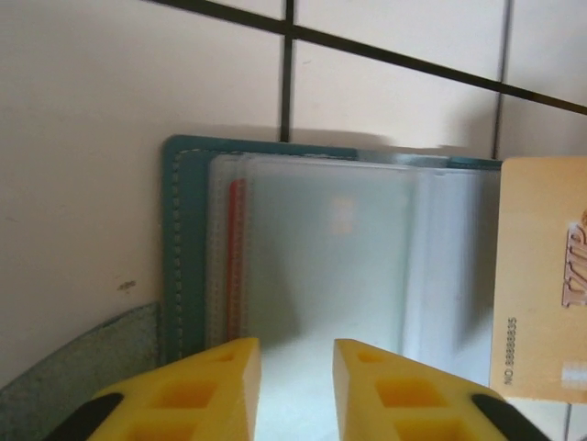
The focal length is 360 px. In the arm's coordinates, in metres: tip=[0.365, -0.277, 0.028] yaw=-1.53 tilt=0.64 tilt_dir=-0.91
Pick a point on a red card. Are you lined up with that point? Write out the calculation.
Red card: at (236, 266)
Spot straight below the gripper: (279, 341)
Gap right in the picture ≈ -0.012 m
Gap up in the picture ≈ 0.023 m
Picture right, in the arm's axes = (cos(yaw), sin(yaw)) = (cos(-1.53), sin(-1.53)) = (0.041, -0.999)
Picture up, in the arm's axes = (-sin(yaw), cos(yaw)) = (0.999, 0.041)
Move = gap right * picture right + gap up * picture up = -0.012 * (0.041, -0.999) + 0.023 * (0.999, 0.041) = (0.022, 0.013) m
Target = tip + move = (0.365, -0.277) + (0.022, 0.013) = (0.387, -0.264) m
Distance to move = sqrt(0.022^2 + 0.013^2) = 0.026 m
Lined up (within 0.02 m)? 0.026 >= 0.02, so no
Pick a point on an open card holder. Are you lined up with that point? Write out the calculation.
Open card holder: at (183, 257)
Spot straight below the gripper: (279, 341)
Gap right in the picture ≈ -0.025 m
Gap up in the picture ≈ 0.026 m
Picture right, in the arm's axes = (cos(yaw), sin(yaw)) = (cos(-1.53), sin(-1.53)) = (0.041, -0.999)
Picture up, in the arm's axes = (-sin(yaw), cos(yaw)) = (0.999, 0.041)
Move = gap right * picture right + gap up * picture up = -0.025 * (0.041, -0.999) + 0.026 * (0.999, 0.041) = (0.025, 0.026) m
Target = tip + move = (0.365, -0.277) + (0.025, 0.026) = (0.390, -0.251) m
Distance to move = sqrt(0.025^2 + 0.026^2) = 0.036 m
Lined up (within 0.02 m)? 0.036 >= 0.02, so no
